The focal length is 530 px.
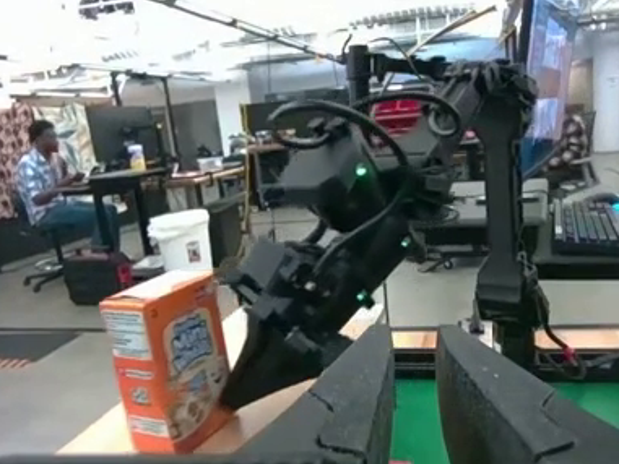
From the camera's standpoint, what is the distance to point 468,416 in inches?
3.09

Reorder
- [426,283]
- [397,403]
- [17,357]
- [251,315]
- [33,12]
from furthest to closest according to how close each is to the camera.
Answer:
[33,12], [426,283], [17,357], [397,403], [251,315]

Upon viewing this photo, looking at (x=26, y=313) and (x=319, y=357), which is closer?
(x=319, y=357)

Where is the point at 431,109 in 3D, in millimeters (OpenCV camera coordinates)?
(126, -125, 535)

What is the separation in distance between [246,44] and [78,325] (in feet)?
10.396

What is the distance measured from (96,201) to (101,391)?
72.44 inches

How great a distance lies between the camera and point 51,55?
5565mm

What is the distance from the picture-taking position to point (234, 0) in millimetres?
5181

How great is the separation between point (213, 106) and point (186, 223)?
6.650 feet

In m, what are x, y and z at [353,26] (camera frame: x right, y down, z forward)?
(0.437, -1.975, 5.131)

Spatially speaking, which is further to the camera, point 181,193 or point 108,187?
point 181,193

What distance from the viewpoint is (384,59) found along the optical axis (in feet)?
3.929

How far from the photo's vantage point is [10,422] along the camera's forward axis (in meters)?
2.532

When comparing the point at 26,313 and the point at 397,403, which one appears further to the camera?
the point at 26,313

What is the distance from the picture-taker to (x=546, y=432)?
0.194 feet

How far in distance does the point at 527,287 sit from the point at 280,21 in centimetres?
503.9

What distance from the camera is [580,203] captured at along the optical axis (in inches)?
53.91

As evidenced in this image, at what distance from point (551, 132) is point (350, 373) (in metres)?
1.234

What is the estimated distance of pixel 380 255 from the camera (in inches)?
16.96

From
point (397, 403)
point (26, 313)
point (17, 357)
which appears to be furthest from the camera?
point (26, 313)

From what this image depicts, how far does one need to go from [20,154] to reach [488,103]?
5.921 meters

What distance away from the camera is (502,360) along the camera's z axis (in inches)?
3.24

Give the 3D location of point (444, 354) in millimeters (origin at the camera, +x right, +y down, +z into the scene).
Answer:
(24, 22, 92)
